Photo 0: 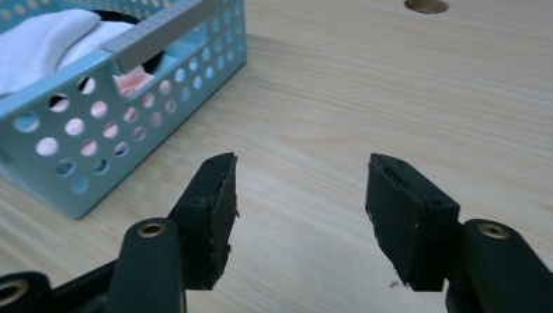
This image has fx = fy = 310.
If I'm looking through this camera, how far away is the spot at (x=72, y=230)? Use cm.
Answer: ~17.1cm
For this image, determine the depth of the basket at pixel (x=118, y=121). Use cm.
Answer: ~17.1cm
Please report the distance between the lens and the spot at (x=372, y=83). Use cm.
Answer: ~25.5cm
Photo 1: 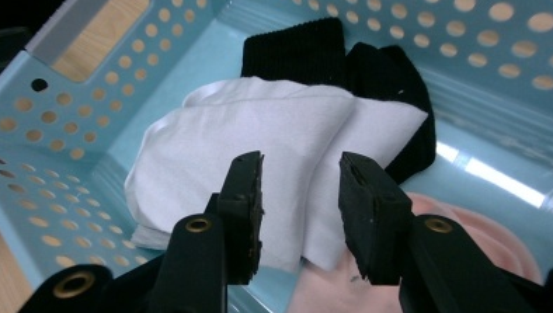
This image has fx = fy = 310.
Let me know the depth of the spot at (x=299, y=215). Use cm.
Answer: ~14.3cm
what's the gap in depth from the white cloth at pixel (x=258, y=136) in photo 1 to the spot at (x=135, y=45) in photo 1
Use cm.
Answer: ~6.2cm
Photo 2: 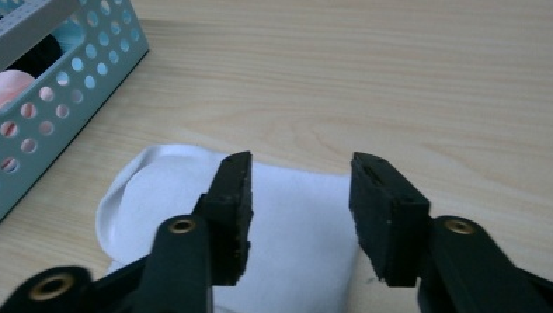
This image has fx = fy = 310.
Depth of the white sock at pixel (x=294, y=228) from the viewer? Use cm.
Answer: ~16.2cm
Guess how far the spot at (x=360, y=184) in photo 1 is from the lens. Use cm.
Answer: ~8.1cm
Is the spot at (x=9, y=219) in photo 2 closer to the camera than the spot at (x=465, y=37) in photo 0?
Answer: yes
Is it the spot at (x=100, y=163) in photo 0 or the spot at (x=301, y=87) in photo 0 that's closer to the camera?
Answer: the spot at (x=100, y=163) in photo 0
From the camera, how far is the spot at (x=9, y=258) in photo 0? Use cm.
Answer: ~16.1cm
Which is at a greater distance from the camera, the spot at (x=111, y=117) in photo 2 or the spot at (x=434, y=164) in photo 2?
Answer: the spot at (x=111, y=117) in photo 2
